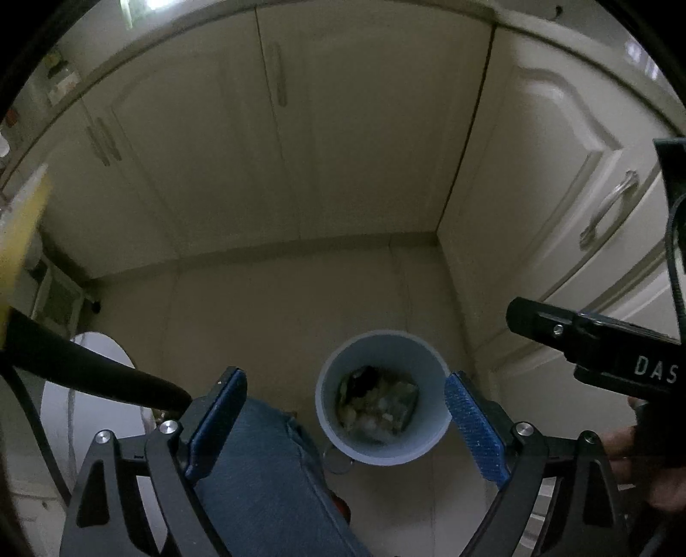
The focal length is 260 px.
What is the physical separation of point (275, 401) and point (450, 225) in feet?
2.432

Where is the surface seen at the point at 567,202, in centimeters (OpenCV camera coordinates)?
(40.7, -17.3, 34.5)

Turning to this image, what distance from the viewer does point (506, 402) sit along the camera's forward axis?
60.6cm

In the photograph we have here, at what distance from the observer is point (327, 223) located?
0.812 m

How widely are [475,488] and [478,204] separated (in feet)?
2.592

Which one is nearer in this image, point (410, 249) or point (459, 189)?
point (459, 189)

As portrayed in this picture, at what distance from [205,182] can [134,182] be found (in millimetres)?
215

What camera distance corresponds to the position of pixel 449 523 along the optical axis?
522 mm

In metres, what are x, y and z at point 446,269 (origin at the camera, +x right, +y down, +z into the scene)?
(0.340, -0.094, 0.840)

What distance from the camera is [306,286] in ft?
2.698

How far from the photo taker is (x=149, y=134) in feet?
1.421

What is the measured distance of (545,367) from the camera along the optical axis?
0.456 m

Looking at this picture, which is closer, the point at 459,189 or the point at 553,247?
the point at 553,247

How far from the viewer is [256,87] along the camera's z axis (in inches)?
16.00

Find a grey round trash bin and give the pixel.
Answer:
(338,377)

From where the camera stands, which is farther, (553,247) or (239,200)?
(239,200)

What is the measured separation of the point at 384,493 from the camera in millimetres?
580

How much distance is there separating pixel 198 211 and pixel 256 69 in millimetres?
445
